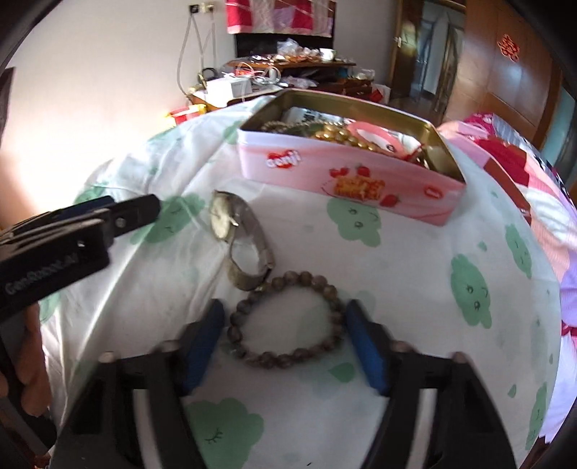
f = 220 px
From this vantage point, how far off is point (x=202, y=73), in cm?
Roughly 97.7 centimetres.
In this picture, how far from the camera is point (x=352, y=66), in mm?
Maybe 1210 millimetres.
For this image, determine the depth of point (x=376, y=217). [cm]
Somewhere near 16.3 centimetres.
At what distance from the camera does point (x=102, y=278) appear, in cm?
Around 12.5 centimetres.
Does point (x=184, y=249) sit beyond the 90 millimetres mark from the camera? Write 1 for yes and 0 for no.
1
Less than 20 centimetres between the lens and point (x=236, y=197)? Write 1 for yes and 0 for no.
1
